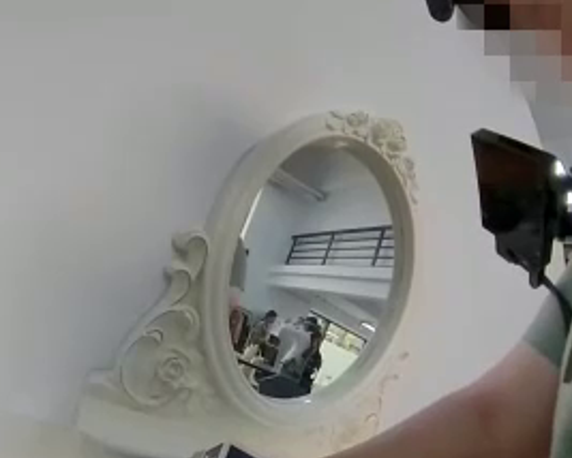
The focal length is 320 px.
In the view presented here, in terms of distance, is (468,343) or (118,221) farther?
(468,343)

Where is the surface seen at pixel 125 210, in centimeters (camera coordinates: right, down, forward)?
(-25.9, -4.1, 50.2)

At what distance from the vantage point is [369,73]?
32.10 inches

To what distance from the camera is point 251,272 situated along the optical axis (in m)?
0.624

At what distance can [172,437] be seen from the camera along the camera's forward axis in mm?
427

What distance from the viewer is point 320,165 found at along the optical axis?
2.419 feet

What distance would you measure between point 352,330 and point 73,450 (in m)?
0.644

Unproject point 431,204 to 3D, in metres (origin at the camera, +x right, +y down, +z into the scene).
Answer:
(0.375, -0.072, 0.886)

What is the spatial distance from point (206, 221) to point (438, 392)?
2.765 ft

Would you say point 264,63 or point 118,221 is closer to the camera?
point 118,221

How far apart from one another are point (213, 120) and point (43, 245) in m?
0.371

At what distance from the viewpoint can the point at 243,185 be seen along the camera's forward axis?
1.922 ft

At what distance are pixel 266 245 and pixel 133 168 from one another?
286 millimetres

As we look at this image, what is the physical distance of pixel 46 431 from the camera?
0.356 m

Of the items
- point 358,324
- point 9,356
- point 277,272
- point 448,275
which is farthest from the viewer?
point 448,275

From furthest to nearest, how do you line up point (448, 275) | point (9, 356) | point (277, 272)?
point (448, 275)
point (277, 272)
point (9, 356)

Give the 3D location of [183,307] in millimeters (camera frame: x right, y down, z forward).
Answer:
(-166, 126, 508)

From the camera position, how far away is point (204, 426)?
50.8cm

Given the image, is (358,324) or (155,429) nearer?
(155,429)

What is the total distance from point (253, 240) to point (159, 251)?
0.183 m

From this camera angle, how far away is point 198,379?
1.679 ft

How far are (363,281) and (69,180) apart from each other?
65.9 centimetres

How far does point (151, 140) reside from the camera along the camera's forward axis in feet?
1.758
